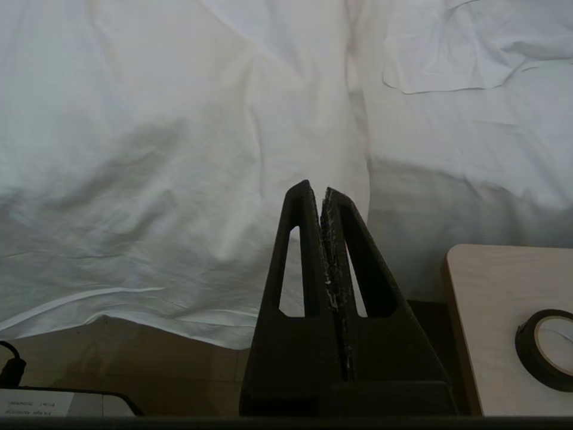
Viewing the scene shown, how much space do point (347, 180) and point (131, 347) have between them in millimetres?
679

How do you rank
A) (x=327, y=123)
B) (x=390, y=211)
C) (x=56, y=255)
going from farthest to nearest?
(x=390, y=211), (x=56, y=255), (x=327, y=123)

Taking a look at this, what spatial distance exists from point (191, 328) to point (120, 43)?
249 millimetres

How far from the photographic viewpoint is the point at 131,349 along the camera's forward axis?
77.4cm

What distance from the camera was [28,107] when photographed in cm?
28.0

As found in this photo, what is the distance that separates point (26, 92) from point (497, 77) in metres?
0.400

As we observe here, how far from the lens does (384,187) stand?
14.20 inches

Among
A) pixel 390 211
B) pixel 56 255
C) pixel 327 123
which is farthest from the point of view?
pixel 390 211

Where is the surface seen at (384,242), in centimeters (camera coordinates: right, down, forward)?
(10.2, 2.9, 40.1)

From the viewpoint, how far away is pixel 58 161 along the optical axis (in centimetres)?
27.6

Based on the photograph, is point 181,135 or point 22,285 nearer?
point 181,135

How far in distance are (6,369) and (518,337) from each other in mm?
640

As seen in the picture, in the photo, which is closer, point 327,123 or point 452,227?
point 327,123

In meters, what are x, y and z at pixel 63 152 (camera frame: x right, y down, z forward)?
(-0.158, -0.044, 0.275)

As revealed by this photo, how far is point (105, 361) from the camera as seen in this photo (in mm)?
759

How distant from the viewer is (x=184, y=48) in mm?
288

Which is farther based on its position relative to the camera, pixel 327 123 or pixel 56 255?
pixel 56 255

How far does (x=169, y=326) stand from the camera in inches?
14.53

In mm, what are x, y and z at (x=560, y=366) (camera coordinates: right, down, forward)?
(195, 108, 269)

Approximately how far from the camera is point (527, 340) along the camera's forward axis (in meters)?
0.275

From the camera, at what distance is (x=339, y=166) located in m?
0.268

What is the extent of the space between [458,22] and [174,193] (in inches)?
12.65

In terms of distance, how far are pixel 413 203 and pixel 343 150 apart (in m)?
0.133
